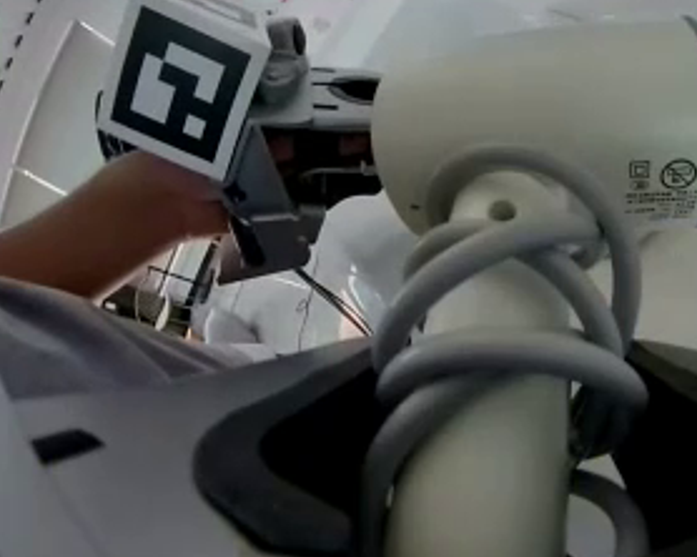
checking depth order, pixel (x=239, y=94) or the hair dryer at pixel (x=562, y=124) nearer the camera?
hair dryer at pixel (x=562, y=124)

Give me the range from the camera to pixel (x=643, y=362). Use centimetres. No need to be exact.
6

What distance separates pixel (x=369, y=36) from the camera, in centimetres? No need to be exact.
52

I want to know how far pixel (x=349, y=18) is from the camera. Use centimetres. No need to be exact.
62

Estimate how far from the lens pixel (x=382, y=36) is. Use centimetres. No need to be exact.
49

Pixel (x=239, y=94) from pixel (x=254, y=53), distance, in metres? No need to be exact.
0.02

